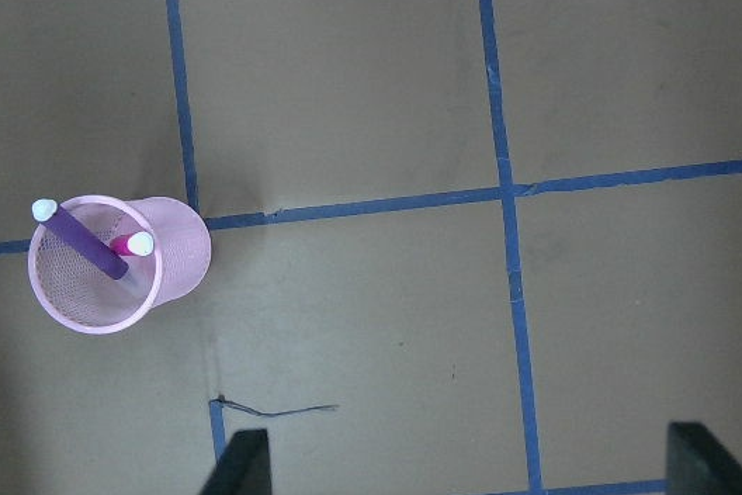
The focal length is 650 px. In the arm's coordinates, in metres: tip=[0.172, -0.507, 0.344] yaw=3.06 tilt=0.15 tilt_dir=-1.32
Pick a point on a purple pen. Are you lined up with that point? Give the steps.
Purple pen: at (76, 238)
Going straight down, the gripper lands at: (456, 293)
Error right in the image ≈ -0.242 m
Error up in the image ≈ 0.049 m
Image right, in the arm's axes = (cos(yaw), sin(yaw)) = (cos(3.06), sin(3.06)) = (-0.997, 0.082)
Image up, in the arm's axes = (-sin(yaw), cos(yaw)) = (-0.082, -0.997)
Move = error right × image right + error up × image up = -0.242 × (-0.997, 0.082) + 0.049 × (-0.082, -0.997) = (0.237, -0.069) m
New position = tip + move = (0.172, -0.507) + (0.237, -0.069) = (0.409, -0.576) m
Length of the move = √(0.237² + (-0.069)²) = 0.247 m
Lined up (within 0.02 m)? 0.247 ≥ 0.02, so no
